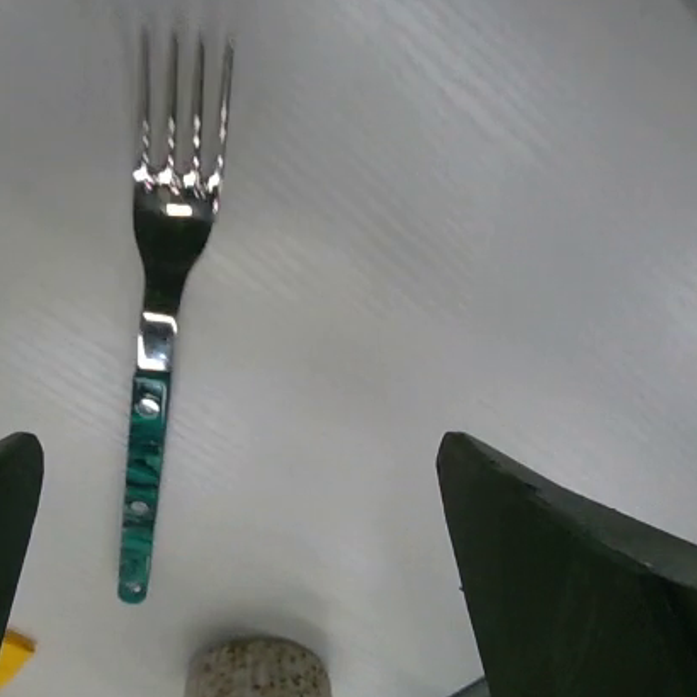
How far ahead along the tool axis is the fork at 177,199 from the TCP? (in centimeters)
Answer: 7.3 cm
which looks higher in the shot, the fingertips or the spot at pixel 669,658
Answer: the fingertips
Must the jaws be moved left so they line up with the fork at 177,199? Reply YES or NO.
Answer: YES
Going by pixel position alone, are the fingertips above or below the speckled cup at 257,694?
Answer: above
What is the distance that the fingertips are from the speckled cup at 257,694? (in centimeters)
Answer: 16.4 cm
